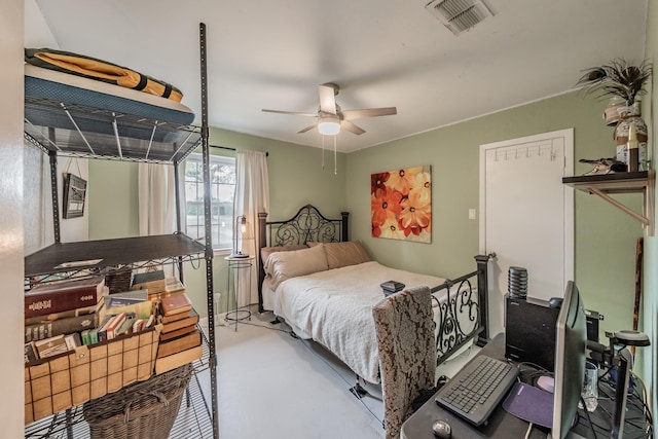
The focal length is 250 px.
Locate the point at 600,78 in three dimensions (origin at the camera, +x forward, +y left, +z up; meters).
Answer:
(1.21, -1.32, 0.68)

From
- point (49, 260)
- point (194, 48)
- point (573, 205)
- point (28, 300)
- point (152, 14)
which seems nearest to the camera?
point (28, 300)

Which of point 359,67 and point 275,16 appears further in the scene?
point 359,67

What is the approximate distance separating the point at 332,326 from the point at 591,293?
7.43 ft

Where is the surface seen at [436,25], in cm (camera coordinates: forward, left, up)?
(147, -63, 114)

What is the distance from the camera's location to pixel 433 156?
10.7ft

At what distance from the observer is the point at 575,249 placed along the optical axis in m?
2.25

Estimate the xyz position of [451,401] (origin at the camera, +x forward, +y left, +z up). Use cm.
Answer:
(89, -44, -64)

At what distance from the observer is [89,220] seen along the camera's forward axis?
7.88 ft

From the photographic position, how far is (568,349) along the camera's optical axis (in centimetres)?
62

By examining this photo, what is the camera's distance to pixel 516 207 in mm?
2582

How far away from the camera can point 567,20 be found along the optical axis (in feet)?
4.69

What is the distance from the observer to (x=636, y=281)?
6.08 ft

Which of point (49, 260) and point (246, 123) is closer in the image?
point (49, 260)

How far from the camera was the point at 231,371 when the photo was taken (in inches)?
88.4

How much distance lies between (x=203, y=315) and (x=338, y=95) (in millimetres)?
2973

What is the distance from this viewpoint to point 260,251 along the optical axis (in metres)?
3.45

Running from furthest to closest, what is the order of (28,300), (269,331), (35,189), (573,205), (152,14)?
1. (269,331)
2. (573,205)
3. (152,14)
4. (35,189)
5. (28,300)

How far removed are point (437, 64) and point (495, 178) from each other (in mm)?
1498

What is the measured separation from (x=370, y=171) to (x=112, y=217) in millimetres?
3345

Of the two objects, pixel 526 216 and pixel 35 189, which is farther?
pixel 526 216

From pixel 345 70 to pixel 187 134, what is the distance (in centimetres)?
136

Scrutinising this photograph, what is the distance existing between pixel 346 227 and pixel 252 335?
2.27 meters
